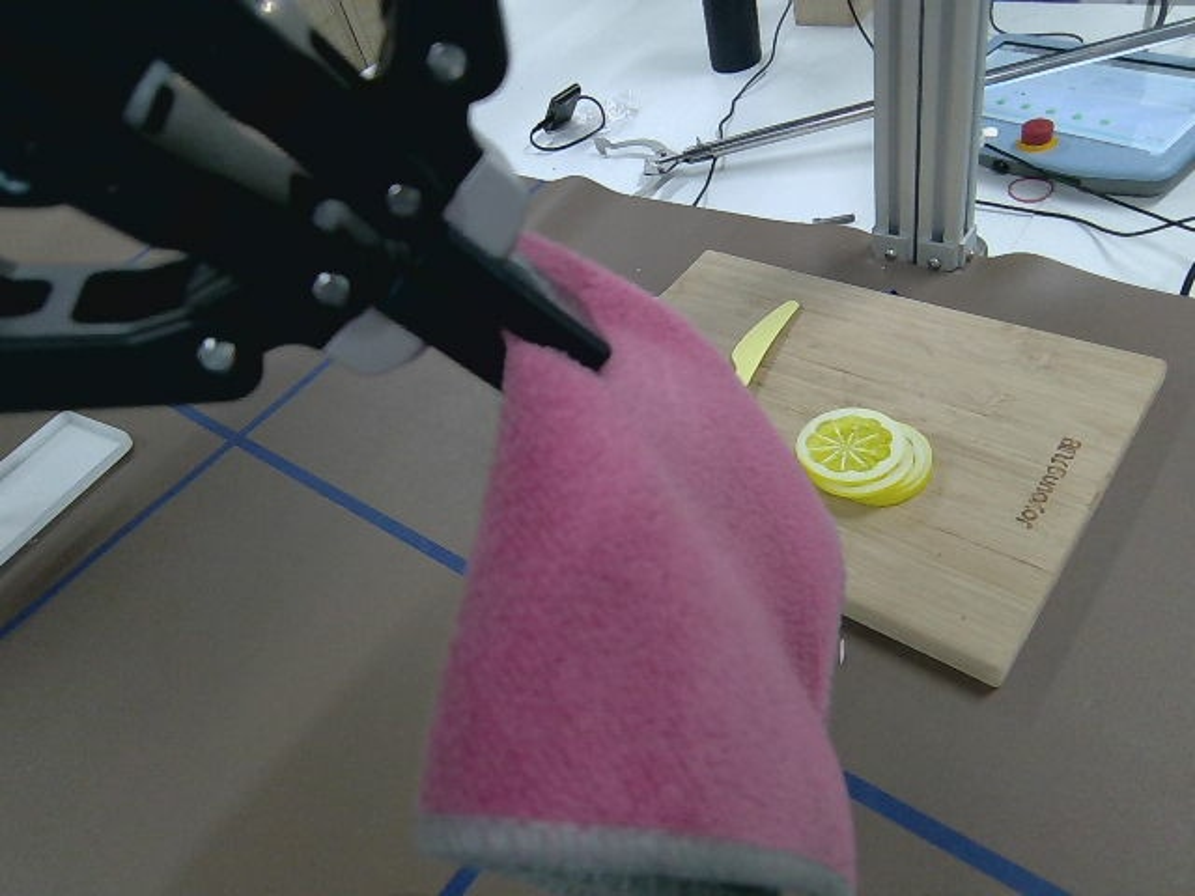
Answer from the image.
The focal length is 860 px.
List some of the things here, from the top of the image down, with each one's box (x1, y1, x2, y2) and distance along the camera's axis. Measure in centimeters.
1. red emergency stop button: [1018, 118, 1059, 151]; 85.3 cm
2. wooden cutting board: [665, 252, 1165, 687]; 49.1 cm
3. yellow knife: [730, 301, 801, 386]; 58.4 cm
4. yellow lemon slice: [795, 407, 911, 485]; 48.9 cm
5. white plastic tray: [0, 413, 133, 564]; 72.7 cm

